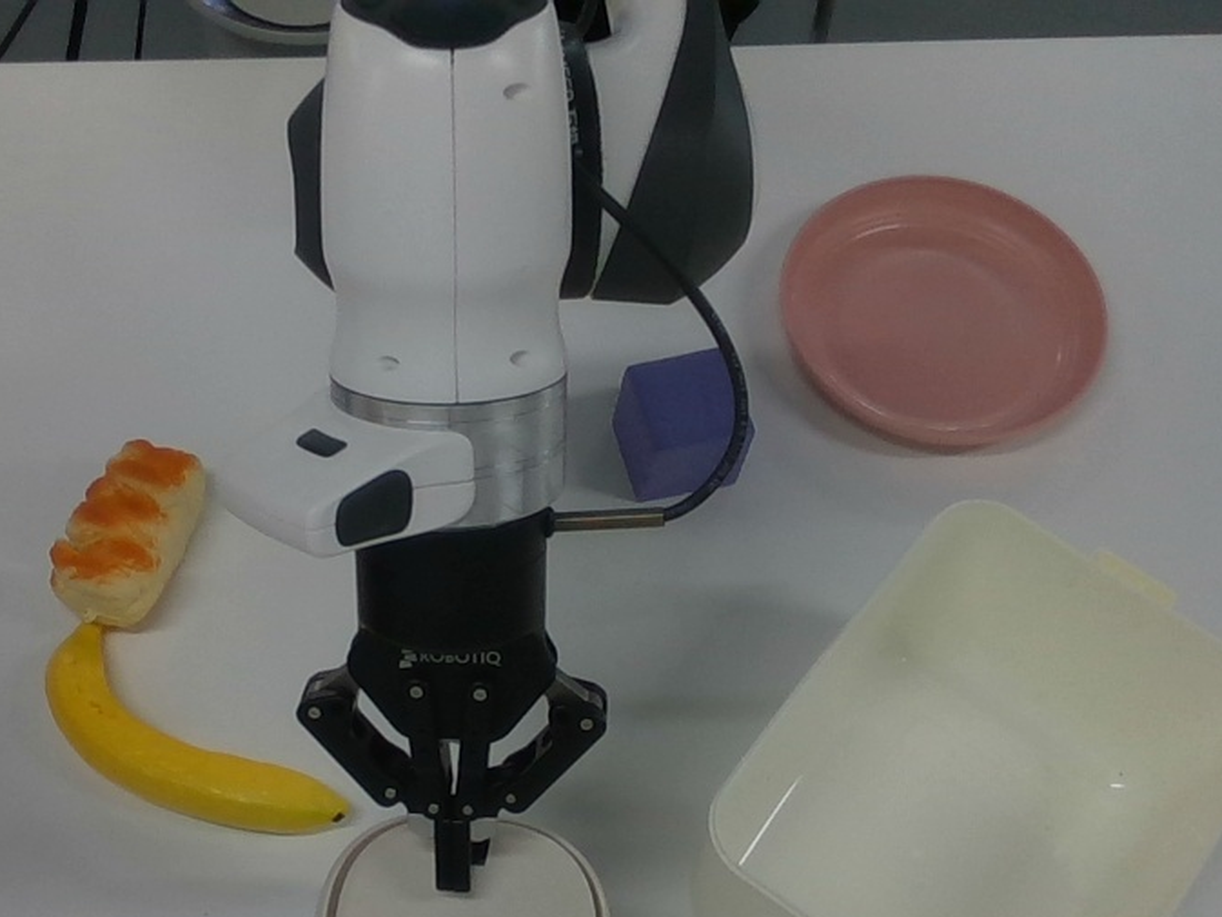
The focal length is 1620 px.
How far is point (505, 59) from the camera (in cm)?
51.8
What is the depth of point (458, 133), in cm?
52.0
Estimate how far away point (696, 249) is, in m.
0.626
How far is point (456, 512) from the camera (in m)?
0.575
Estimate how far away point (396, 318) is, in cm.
55.4
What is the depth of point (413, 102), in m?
0.518
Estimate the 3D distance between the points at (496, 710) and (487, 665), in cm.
2.1
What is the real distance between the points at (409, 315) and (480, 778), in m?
0.202
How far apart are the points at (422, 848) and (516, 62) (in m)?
0.324
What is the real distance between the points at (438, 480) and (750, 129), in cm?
19.7
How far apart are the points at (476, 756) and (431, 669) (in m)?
0.041
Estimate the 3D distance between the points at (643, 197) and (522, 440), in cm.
11.6
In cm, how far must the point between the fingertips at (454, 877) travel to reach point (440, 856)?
2.2
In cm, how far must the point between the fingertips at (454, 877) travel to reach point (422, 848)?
2.4
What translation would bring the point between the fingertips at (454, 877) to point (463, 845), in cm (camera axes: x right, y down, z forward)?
0.3, -1.7, -2.1
